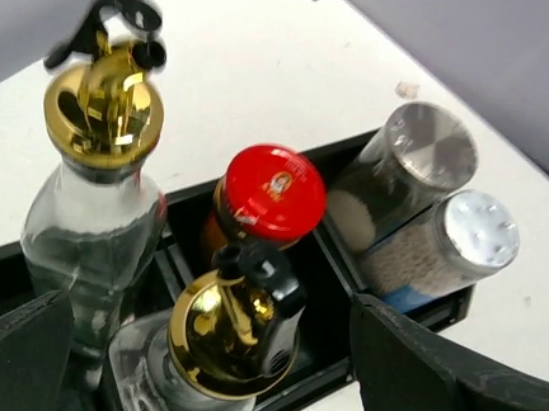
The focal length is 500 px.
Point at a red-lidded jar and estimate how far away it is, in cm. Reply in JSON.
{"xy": [268, 195], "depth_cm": 30.4}
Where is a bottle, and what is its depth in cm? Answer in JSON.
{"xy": [97, 217], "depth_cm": 18.2}
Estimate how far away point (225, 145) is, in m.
0.48
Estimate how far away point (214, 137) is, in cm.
47.8
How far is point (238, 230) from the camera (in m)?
0.31
